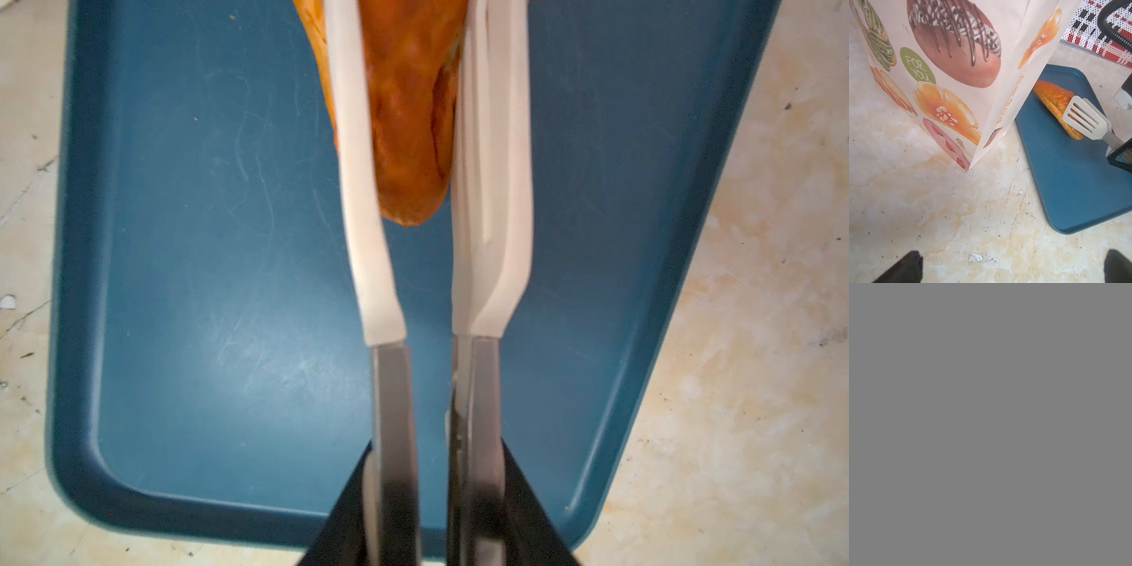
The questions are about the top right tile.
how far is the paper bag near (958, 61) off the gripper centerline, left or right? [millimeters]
Close to 40 mm to the left.

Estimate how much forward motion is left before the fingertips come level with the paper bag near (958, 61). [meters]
Approx. 0.099 m.

